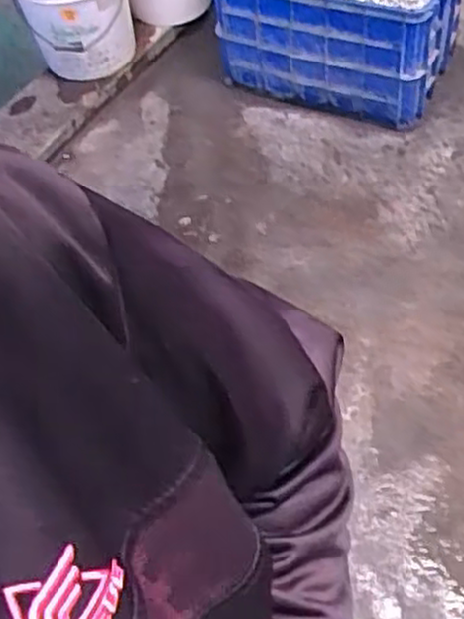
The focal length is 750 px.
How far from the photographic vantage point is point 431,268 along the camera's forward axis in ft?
5.654

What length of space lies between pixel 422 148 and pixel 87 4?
916 millimetres

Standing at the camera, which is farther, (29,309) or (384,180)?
(384,180)

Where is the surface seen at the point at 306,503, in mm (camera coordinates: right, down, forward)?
(37, 93, 371)

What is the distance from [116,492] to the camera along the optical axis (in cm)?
21.4

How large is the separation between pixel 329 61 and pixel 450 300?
2.233ft

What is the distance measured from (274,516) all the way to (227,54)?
5.850 feet

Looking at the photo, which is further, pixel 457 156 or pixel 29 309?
pixel 457 156

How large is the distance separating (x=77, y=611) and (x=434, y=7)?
6.050 ft

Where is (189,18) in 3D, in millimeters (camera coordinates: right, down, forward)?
(-125, -850, 2125)

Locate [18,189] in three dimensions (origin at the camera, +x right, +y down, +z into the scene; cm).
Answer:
(-5.9, -3.3, 20.8)

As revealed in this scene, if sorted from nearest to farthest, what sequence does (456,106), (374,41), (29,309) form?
1. (29,309)
2. (374,41)
3. (456,106)

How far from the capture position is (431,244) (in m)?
1.775

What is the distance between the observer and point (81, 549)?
0.678ft

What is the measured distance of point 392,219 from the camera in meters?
1.814

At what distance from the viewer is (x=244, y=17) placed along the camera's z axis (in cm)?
183.3

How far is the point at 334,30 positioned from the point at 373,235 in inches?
20.16

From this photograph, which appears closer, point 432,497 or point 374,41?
point 432,497

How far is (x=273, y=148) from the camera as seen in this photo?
1974 mm

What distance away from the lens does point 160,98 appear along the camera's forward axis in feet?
6.736

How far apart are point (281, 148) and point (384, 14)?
0.444 m

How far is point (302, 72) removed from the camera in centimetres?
192.1

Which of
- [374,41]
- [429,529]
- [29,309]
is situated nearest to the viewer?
[29,309]
